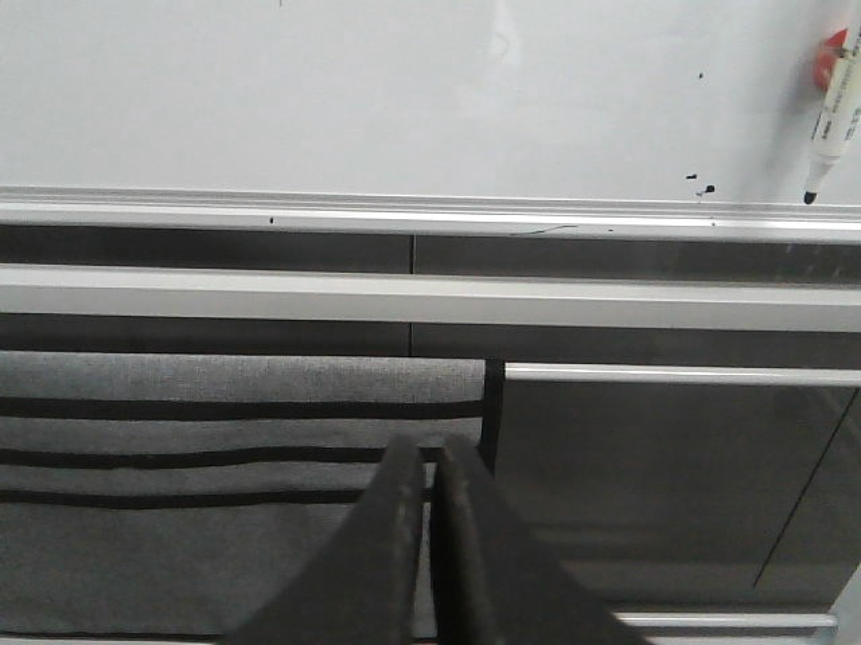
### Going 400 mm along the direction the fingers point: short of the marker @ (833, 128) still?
No

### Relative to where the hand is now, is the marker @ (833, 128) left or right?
I'd say right.

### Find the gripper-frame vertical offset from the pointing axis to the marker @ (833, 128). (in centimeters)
The TCP, moving up or down in the gripper frame to center on the marker @ (833, 128), needs to go 3.9 cm up.

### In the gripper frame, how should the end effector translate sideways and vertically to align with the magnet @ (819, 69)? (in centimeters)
Go 16.6 cm to the right and 6.2 cm up.

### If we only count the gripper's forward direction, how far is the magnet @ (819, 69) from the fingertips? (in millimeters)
About 197 mm along the axis.

